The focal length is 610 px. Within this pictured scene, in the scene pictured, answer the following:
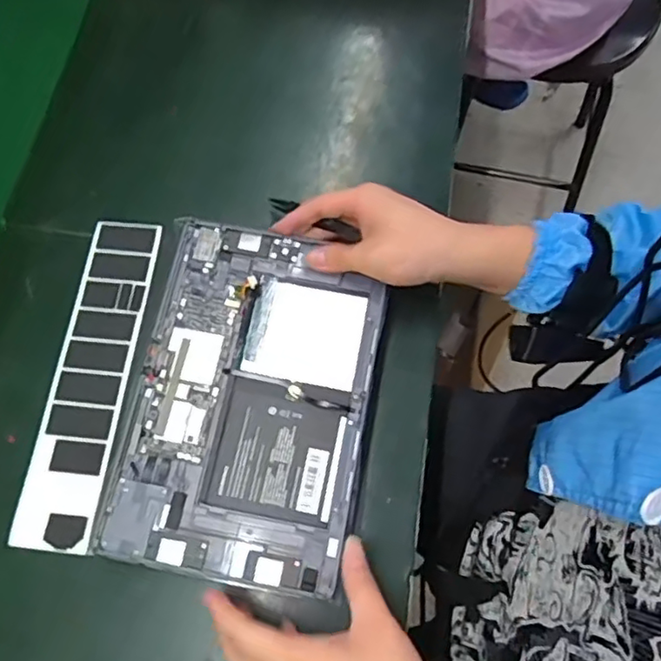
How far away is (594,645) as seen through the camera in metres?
0.320

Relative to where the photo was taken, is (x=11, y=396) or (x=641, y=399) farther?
(x=11, y=396)

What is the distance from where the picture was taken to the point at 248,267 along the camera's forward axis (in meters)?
0.477

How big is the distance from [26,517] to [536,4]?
87.9 centimetres

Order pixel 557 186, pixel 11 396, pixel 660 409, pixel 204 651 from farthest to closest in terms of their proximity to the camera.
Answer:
pixel 557 186, pixel 11 396, pixel 204 651, pixel 660 409

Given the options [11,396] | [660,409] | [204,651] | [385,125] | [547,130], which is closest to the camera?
[660,409]

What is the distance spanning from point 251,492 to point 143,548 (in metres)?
0.080

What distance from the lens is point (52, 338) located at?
1.627 ft

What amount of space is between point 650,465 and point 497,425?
310 millimetres

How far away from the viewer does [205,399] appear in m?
0.444

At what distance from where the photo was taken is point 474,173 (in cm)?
126.3

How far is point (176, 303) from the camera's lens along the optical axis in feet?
1.538

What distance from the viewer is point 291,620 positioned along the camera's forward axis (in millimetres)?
409

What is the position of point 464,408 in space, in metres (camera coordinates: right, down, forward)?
(0.140, 0.081, 0.635)

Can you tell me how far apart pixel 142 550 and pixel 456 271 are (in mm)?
293

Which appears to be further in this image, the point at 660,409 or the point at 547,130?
the point at 547,130

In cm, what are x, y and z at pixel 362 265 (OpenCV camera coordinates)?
(2.4, -4.8, 45.3)

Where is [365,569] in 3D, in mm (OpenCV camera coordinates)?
(22, 150, 385)

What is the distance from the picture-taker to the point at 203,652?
413 mm

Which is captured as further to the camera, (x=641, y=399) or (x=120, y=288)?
(x=120, y=288)

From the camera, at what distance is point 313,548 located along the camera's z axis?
413 millimetres

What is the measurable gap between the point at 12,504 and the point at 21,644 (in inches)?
3.73

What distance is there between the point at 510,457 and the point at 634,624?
269mm
